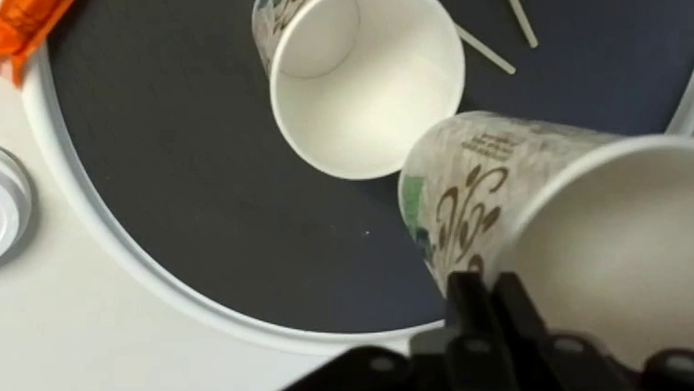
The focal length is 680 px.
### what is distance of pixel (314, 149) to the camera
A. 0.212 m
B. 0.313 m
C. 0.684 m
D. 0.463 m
B. 0.313 m

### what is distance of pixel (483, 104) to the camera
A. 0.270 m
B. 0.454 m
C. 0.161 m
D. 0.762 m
B. 0.454 m

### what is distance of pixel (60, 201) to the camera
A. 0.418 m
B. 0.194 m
A. 0.418 m

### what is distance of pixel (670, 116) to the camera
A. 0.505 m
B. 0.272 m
A. 0.505 m

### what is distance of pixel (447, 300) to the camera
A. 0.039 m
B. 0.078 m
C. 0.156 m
C. 0.156 m

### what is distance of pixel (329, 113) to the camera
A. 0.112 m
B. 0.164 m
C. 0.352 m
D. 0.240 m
C. 0.352 m

